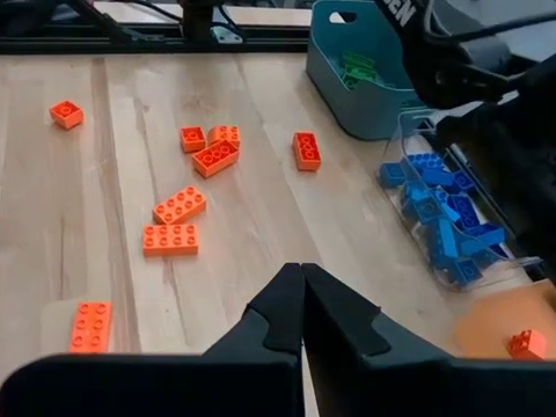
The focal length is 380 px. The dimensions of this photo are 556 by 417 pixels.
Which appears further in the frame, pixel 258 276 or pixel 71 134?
pixel 71 134

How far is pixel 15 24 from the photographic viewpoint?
2.040 feet

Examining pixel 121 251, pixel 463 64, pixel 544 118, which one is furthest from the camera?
pixel 121 251

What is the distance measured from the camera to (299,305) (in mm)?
77

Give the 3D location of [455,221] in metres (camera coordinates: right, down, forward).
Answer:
(0.253, 0.019, 0.542)

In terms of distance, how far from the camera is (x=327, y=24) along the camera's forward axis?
0.721 meters

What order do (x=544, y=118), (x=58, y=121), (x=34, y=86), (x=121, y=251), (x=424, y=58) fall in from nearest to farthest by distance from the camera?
(x=544, y=118) < (x=424, y=58) < (x=121, y=251) < (x=58, y=121) < (x=34, y=86)

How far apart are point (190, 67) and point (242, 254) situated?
0.398 metres

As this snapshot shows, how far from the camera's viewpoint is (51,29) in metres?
0.648

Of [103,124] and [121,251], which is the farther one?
[103,124]

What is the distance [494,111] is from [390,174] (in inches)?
10.60

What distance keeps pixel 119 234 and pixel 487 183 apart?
39.9cm

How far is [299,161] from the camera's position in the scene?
1.901 ft

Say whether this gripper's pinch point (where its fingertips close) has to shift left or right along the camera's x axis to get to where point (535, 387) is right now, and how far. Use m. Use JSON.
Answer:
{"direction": "right", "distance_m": 0.017}

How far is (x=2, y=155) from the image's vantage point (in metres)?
0.488

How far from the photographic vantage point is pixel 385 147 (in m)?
0.658

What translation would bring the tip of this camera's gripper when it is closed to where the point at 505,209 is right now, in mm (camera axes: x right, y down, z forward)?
(190, -18, 221)

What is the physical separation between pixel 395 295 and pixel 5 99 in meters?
0.625

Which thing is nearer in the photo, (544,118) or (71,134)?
(544,118)

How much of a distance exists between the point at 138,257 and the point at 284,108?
1.220 ft

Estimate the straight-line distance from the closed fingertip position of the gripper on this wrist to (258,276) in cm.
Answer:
35.8

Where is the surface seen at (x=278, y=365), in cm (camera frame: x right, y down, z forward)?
(0.0, 1.4, 3.5)

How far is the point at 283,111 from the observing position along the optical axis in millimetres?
664

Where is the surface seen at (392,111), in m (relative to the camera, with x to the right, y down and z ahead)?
(0.180, -0.152, 0.599)

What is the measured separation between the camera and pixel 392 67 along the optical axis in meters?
0.747

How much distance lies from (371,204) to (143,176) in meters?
0.333

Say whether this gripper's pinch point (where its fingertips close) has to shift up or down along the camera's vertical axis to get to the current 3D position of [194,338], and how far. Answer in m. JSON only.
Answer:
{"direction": "down", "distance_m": 0.121}
